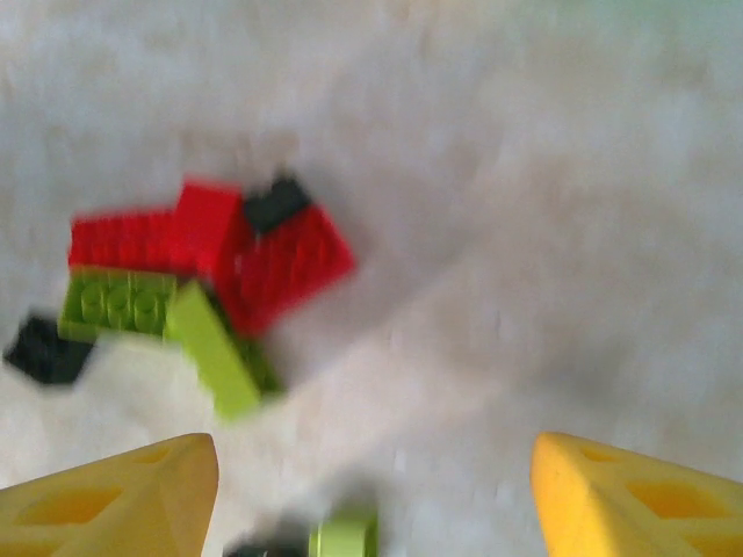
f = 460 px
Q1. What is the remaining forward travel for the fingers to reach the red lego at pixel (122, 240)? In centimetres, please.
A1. Approximately 15.5 centimetres

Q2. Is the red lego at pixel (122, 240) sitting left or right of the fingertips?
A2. Left

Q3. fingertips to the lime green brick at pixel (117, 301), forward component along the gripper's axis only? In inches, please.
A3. Approximately 5.4 inches

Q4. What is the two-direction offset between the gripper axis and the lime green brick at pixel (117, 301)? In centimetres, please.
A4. Left: 13.1 centimetres / down: 3.7 centimetres

